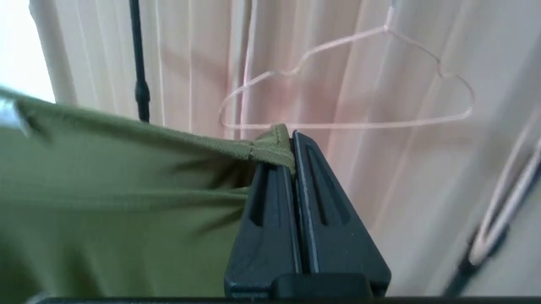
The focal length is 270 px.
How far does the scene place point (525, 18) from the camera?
1.534ft

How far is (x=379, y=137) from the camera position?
65.3 centimetres

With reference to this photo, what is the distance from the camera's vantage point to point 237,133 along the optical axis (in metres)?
0.822

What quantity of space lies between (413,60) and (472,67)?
10.6 cm

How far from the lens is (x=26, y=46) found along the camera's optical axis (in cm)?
114.2

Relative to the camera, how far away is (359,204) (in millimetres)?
751

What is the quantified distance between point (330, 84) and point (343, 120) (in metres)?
0.093

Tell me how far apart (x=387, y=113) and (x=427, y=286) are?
0.529 metres

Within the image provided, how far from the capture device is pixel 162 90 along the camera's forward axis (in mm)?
882

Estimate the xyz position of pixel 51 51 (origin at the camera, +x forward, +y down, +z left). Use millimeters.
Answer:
(1098, -414, 879)

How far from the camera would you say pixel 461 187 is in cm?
62.4

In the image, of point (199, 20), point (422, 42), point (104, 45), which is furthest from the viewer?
point (104, 45)

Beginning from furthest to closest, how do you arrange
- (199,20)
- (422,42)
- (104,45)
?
(104,45) > (199,20) > (422,42)

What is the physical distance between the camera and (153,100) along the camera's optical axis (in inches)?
35.99

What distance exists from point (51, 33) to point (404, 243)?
4.731 feet

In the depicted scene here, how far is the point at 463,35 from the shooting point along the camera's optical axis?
51.1 centimetres

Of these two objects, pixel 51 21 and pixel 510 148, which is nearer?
pixel 510 148

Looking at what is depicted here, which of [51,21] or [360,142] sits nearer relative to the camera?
[360,142]

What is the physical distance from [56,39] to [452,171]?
55.22 inches

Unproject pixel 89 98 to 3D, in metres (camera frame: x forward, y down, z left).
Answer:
(1.117, -0.225, 0.738)

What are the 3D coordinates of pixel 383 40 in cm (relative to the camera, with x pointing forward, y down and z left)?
(57.0, -23.4, -23.8)

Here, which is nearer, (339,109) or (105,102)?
(339,109)

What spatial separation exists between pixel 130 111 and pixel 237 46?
56.2cm
